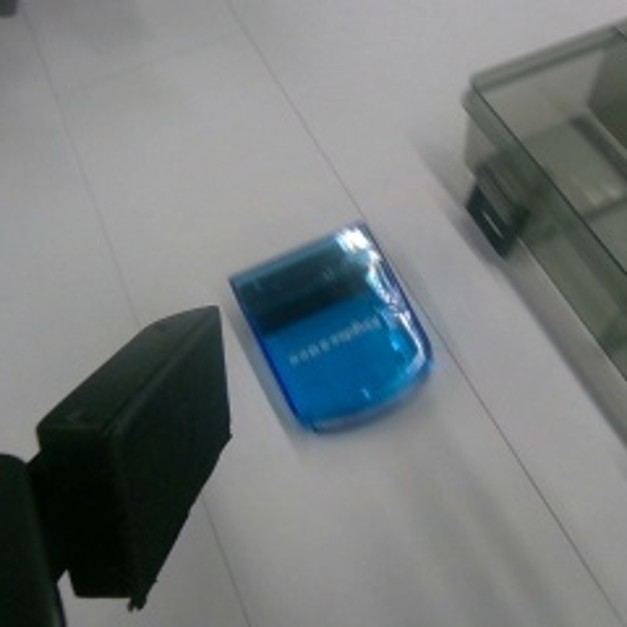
From this vantage point, how far off is the blue case at pixel [333, 325]?
The blue case at pixel [333, 325] sits about 0.178 m away.

How far should the jaws open to grab the blue case at pixel [333, 325]?
I'd put it at 0.047 m.

